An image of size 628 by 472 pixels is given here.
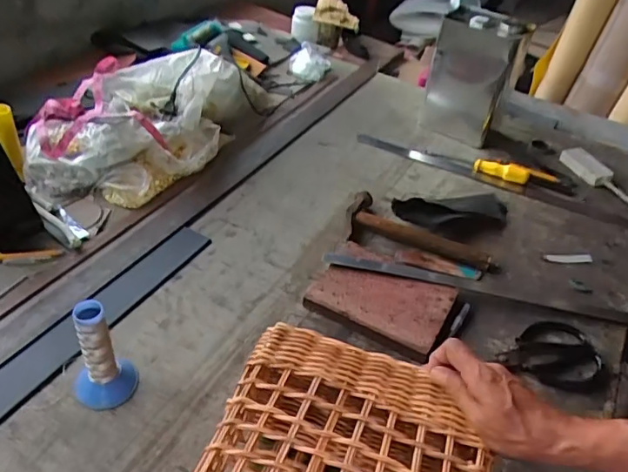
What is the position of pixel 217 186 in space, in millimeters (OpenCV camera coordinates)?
(-175, -89, 974)

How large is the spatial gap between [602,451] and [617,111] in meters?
1.554

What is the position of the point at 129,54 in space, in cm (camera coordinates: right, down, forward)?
(-44.9, -44.0, 130.1)

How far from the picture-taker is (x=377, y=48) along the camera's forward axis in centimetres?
149.3

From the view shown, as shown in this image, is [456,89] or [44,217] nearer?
[44,217]

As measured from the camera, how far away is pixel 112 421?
1.963 ft

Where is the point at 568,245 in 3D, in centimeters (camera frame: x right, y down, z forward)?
(44.2, 1.6, 93.0)

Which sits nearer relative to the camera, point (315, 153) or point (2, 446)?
point (2, 446)

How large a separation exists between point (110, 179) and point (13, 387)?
0.404m

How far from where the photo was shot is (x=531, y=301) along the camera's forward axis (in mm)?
794

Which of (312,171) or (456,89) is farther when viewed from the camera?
(456,89)

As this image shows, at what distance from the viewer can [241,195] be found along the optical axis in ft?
3.049

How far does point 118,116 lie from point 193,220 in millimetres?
227

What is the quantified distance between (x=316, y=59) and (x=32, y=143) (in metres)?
0.676

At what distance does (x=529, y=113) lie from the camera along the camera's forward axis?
50.52 inches

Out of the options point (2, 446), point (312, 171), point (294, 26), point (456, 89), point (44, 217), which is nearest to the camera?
point (2, 446)

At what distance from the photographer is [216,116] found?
3.421 ft

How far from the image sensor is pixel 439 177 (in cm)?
103.3

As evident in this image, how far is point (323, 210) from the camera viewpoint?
93.4 cm

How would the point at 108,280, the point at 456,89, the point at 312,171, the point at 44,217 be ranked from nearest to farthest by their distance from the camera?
the point at 108,280 < the point at 44,217 < the point at 312,171 < the point at 456,89

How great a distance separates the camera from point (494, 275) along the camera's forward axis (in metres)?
0.831

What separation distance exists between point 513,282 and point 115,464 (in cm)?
60.2

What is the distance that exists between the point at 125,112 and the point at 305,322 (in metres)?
0.488
